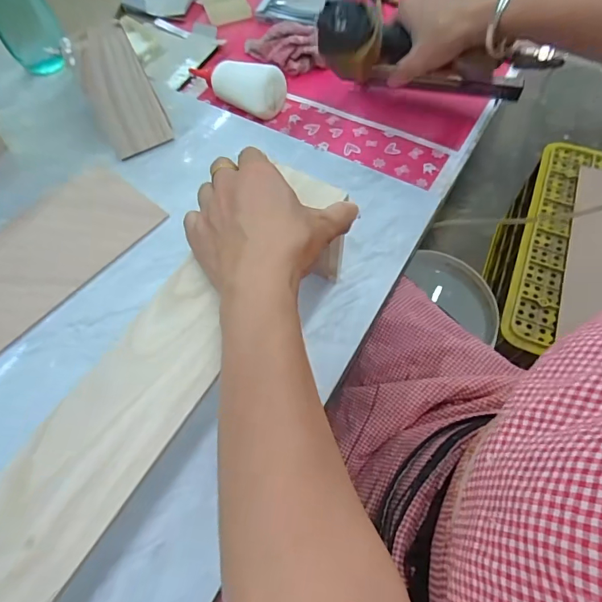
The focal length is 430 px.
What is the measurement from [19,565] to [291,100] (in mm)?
592

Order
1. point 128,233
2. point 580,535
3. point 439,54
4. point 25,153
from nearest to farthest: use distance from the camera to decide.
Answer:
point 580,535, point 439,54, point 128,233, point 25,153

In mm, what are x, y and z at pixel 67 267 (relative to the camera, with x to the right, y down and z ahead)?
(-255, -37, 465)

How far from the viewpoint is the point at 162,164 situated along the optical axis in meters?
0.53

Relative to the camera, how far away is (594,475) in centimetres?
13.0

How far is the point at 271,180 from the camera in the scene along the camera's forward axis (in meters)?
0.28

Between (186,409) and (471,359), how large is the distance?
0.34m

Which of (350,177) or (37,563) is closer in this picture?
(37,563)

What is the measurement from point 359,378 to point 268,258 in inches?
13.10

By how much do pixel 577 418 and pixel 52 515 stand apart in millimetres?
263

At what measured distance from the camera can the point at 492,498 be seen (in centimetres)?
16.9

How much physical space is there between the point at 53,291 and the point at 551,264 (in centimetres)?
92.0

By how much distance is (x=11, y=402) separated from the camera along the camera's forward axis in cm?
40.5

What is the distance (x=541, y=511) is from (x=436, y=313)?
40.8 cm

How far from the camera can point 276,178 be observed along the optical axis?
11.18 inches

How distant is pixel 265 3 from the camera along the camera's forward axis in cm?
74.0

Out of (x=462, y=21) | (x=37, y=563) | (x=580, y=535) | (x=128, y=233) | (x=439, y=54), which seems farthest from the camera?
(x=128, y=233)

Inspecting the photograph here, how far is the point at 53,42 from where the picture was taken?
626 millimetres

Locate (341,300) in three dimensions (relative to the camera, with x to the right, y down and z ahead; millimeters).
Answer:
(42, -1, 442)

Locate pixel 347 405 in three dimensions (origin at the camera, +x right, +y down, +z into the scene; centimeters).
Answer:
(5.6, 12.5, 51.2)

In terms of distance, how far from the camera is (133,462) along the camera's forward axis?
9.77 inches

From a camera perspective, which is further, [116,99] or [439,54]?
[116,99]

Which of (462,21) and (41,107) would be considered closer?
(462,21)
